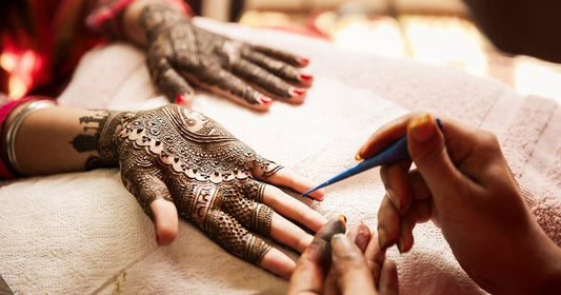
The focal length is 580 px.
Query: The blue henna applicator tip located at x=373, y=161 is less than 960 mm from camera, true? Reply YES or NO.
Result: YES.
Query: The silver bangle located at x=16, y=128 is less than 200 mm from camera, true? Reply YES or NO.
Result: NO.
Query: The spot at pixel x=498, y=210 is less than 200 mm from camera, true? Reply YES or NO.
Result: NO.
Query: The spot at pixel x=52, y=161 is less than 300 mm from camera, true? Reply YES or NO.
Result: NO.
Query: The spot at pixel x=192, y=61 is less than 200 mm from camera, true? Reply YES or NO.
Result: NO.
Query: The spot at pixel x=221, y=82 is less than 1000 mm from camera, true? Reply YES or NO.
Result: YES.
